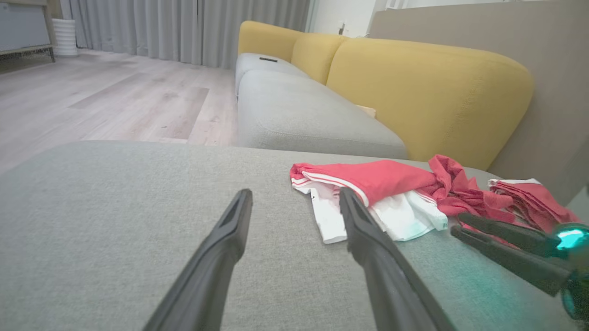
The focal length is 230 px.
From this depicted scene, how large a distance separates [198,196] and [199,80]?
2.555 m

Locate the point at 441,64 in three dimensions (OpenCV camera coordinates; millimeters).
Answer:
(505, -385, 757)

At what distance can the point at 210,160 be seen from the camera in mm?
366

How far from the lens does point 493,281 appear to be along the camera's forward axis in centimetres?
25.2

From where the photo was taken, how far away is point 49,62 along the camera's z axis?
1984mm

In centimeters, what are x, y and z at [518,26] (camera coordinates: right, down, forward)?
(81.9, -54.5, 76.4)

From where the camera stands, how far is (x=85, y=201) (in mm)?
242

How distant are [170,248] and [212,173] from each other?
0.461ft

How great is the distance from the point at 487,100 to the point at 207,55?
352.5cm

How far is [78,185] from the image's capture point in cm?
26.4

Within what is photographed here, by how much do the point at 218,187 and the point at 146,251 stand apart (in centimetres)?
11.7

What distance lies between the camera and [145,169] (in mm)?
313

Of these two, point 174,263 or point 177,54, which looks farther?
point 177,54

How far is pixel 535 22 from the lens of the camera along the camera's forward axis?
0.713m

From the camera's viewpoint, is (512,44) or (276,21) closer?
(512,44)

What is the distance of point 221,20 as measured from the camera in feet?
10.027

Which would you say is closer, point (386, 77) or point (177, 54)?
point (386, 77)

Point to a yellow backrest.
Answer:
(428, 87)
